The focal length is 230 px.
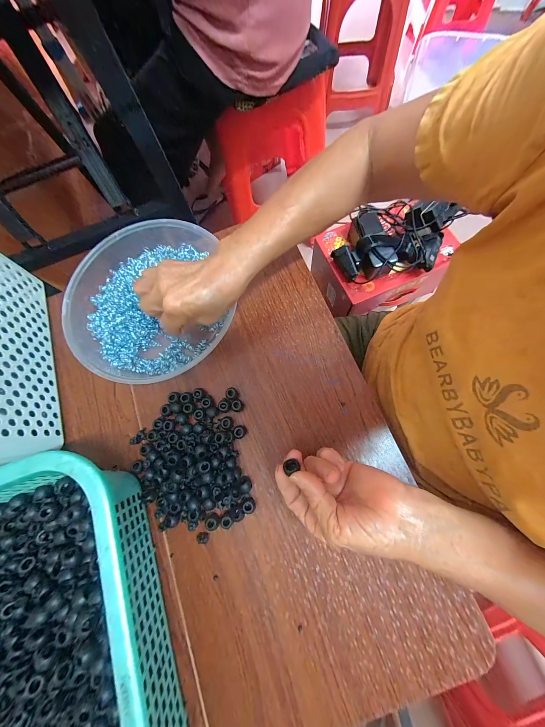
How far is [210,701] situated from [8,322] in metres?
0.459

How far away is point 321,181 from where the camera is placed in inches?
9.33

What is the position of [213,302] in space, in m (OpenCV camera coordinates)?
(-0.060, -0.062, 0.237)

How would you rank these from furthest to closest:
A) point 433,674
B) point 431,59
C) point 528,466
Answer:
point 431,59 → point 433,674 → point 528,466

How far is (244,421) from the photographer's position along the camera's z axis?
288mm

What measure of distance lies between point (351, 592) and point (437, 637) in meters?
0.082

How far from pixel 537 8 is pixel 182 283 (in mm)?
2812

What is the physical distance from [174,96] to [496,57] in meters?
0.621

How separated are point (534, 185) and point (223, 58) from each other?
1.800 ft

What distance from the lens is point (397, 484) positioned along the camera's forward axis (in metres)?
0.198

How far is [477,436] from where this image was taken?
0.685 ft

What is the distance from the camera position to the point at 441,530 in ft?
0.590

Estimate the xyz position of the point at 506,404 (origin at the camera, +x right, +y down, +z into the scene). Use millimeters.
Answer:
(188, 33, 187)

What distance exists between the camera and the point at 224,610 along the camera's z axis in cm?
23.9

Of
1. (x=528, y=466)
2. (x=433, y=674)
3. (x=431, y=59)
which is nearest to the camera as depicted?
(x=528, y=466)

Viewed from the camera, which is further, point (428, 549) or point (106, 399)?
point (106, 399)

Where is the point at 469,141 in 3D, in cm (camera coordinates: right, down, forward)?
(13.6, -15.3, 16.0)

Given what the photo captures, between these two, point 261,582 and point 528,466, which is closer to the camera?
point 528,466

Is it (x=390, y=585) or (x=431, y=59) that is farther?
(x=431, y=59)

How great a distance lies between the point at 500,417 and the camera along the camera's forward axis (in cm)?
19.0

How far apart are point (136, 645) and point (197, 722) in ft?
0.419

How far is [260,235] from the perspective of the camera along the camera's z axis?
0.764 feet

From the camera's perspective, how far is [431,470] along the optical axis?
0.261 meters
